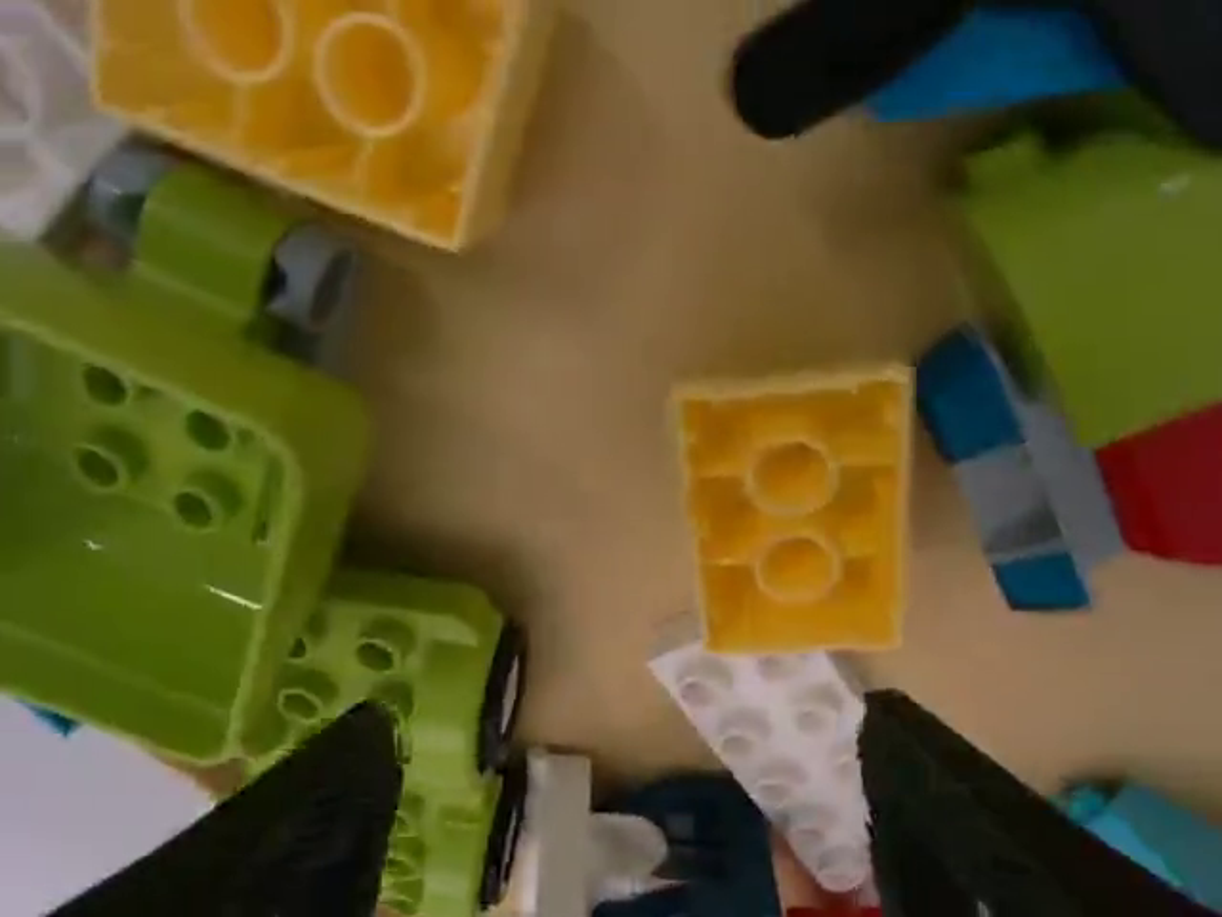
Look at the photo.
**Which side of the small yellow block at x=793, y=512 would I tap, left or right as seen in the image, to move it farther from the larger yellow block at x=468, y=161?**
left

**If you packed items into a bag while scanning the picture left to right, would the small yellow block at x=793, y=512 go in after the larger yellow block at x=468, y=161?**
yes

